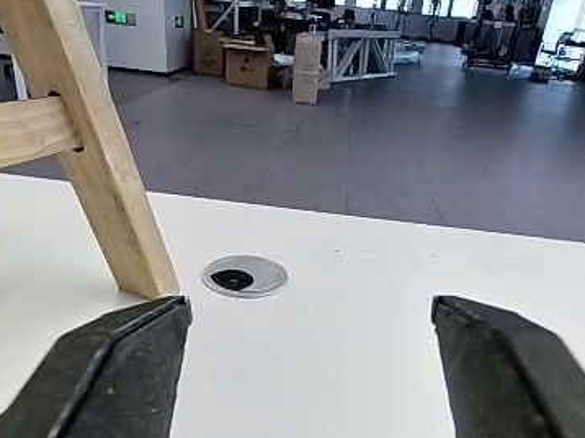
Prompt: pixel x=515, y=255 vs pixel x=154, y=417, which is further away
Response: Pixel x=515, y=255

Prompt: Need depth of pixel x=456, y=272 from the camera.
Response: 36.3 centimeters

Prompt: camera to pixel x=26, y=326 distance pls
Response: 27.4 centimeters

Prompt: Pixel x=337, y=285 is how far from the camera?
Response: 33.5 centimeters

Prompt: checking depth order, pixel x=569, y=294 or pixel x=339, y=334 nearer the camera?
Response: Pixel x=339, y=334

